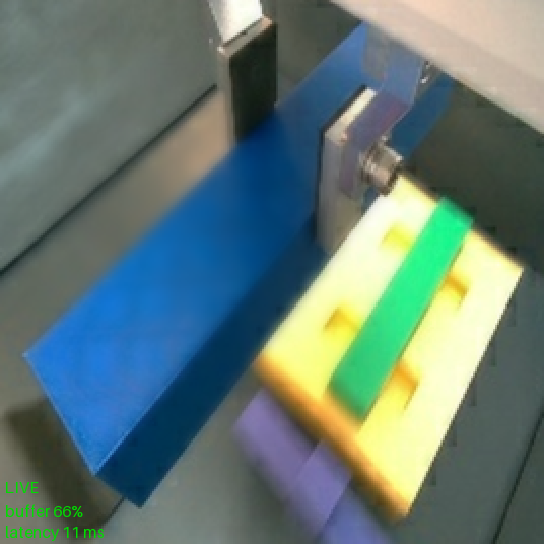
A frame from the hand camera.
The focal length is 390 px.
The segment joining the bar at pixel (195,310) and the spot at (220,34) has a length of 7.3 centimetres.
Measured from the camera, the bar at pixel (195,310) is 12.7 centimetres away.
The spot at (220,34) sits 13.5 centimetres from the camera.
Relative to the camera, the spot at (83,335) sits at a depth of 12.2 centimetres.
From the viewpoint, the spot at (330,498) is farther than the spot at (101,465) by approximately 17.4 centimetres.
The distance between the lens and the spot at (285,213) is 14.3 centimetres.
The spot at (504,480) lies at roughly 37.7 centimetres from the camera.
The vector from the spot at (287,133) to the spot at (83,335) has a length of 9.6 centimetres.
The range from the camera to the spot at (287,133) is 16.0 centimetres.
